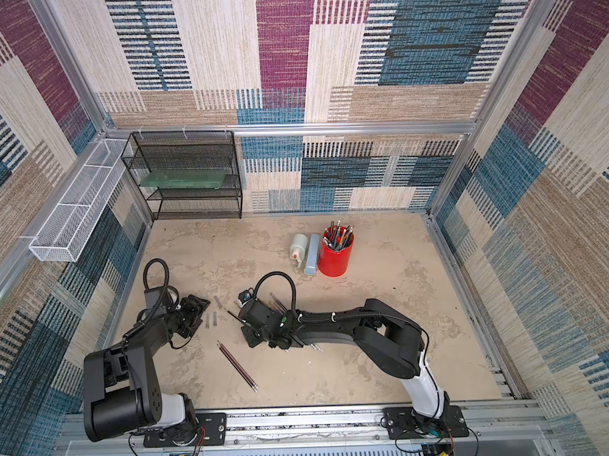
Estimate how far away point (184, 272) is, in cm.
105.9
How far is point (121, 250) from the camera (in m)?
1.062
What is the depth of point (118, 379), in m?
0.481
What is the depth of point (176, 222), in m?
1.212
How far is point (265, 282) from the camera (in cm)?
81.3
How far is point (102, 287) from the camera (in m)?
0.943
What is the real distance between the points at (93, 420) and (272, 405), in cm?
47.3
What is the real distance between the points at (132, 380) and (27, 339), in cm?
41.4
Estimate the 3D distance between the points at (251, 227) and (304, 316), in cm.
61.0
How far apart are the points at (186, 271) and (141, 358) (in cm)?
61.8
